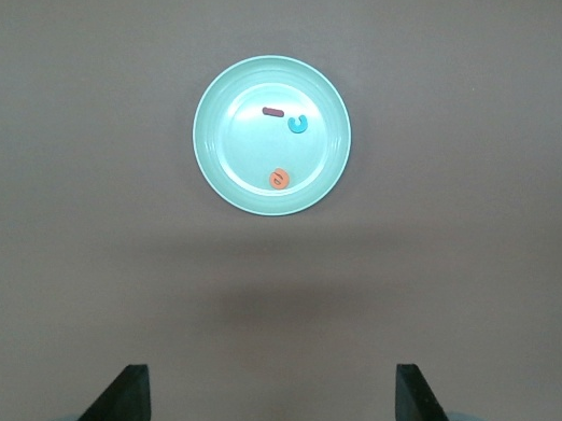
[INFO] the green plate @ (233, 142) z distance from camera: 21.4 in
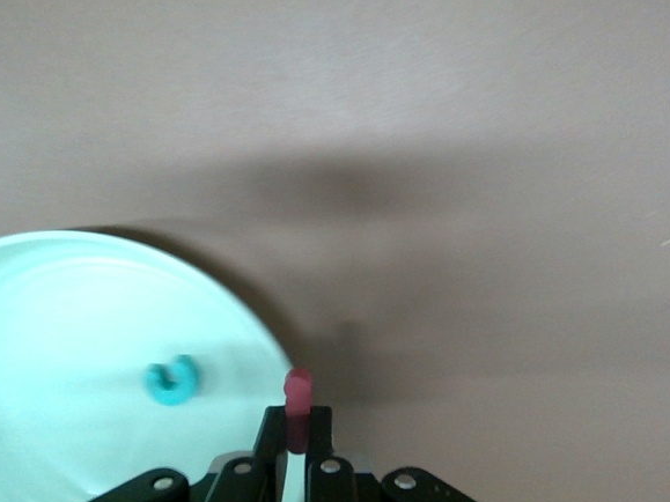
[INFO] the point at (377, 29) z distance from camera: 7.1 in
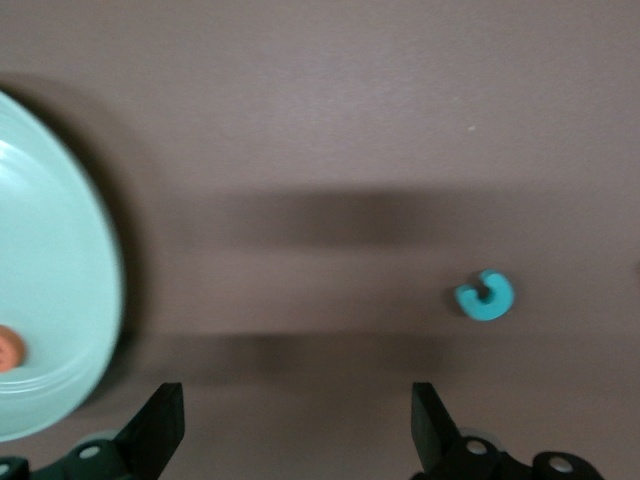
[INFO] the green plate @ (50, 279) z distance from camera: 8.2 in
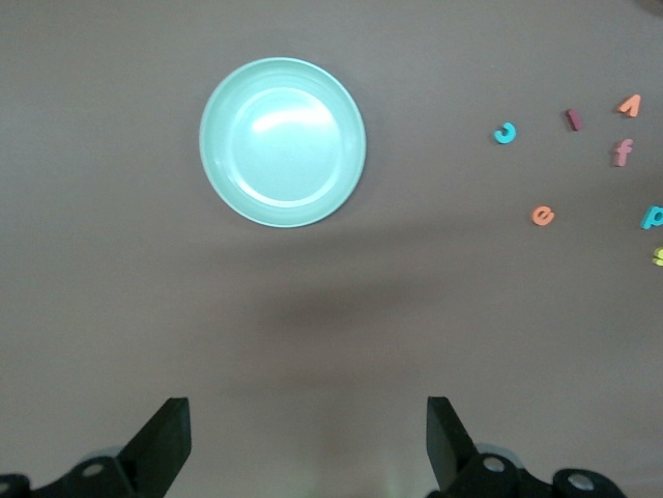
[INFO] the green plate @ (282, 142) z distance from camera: 19.6 in
